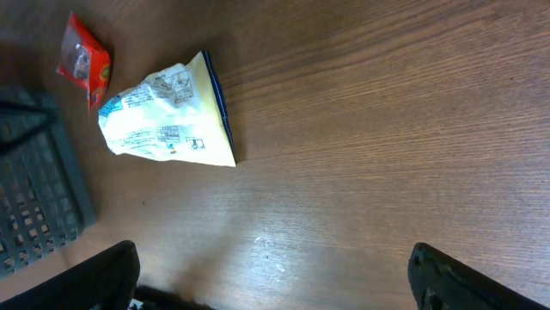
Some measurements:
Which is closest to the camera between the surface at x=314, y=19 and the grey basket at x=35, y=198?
The surface at x=314, y=19.
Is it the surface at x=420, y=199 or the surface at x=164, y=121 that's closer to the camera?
The surface at x=420, y=199.
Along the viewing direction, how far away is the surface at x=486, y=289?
Approximately 6.3 cm.
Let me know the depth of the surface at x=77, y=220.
Approximately 62.6 cm.
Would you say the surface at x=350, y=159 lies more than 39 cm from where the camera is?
No.
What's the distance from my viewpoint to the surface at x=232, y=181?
Approximately 36.4 cm.
